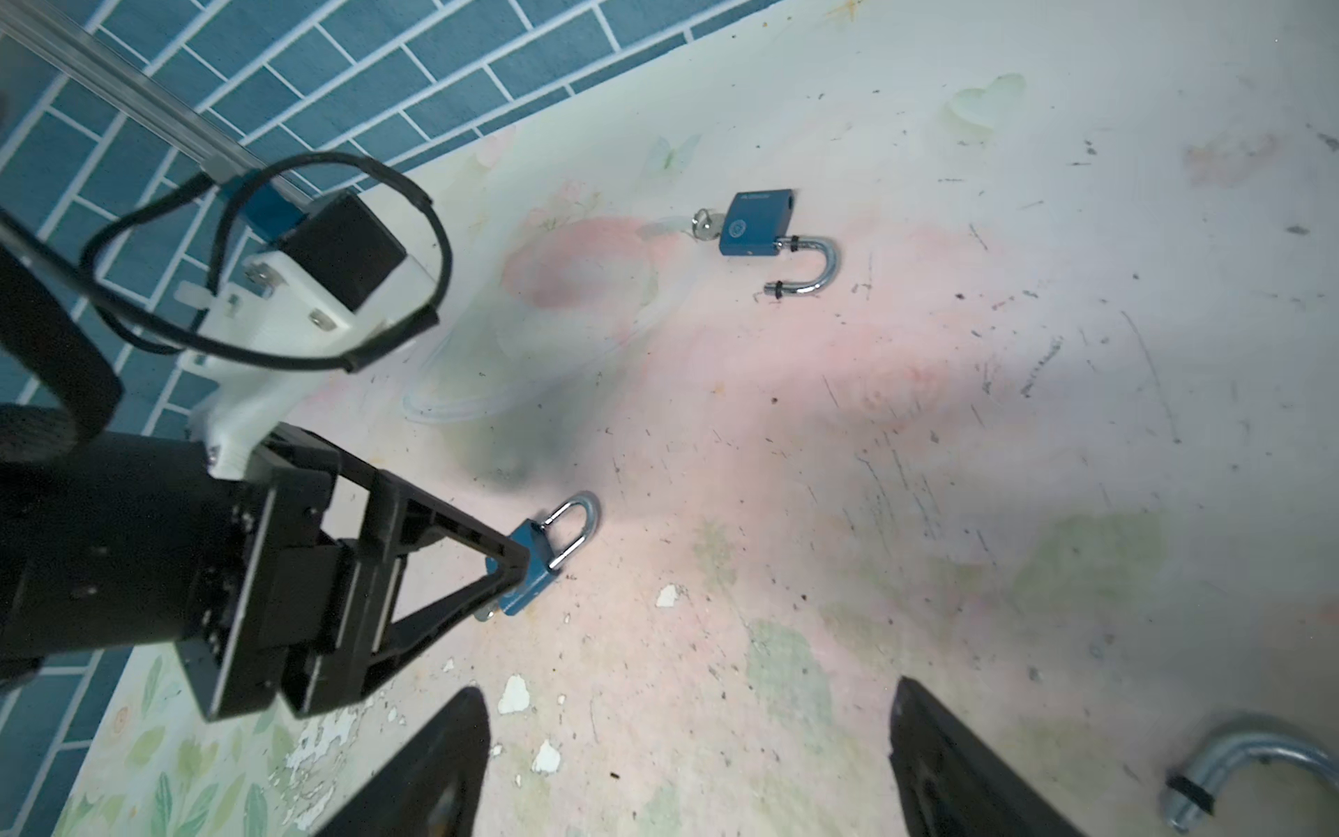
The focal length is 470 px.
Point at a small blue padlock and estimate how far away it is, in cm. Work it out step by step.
Position in the image: (546, 565)
Opposite edges: (511, 533), (556, 577)
Span in pixels = sqrt((556 - 511)**2 + (577 - 533)**2) = 63 px
Actual span ~ 3.6 cm
Distance = focal length * actual span / span in pixels = 470 * 3.6 / 63 = 26.9 cm
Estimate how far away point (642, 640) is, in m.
0.230
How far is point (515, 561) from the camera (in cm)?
19.8
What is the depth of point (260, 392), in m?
0.138
